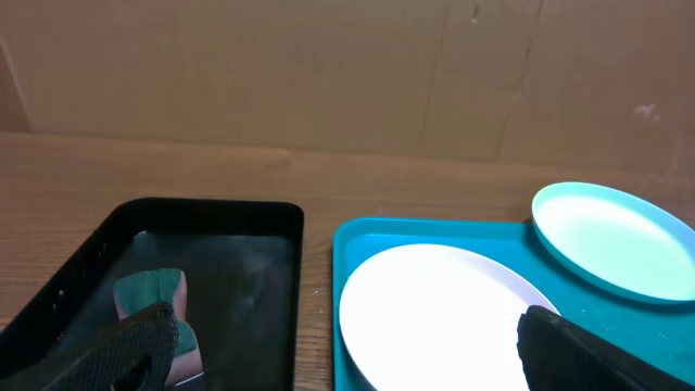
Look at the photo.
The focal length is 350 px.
lateral correction for the white plate at 436,302: right
fingertips to the tray at 649,329 (inches): 14.2
